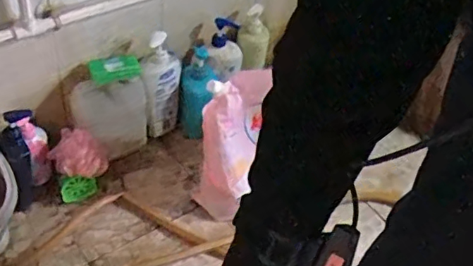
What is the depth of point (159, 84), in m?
1.183
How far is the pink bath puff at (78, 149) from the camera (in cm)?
111.5
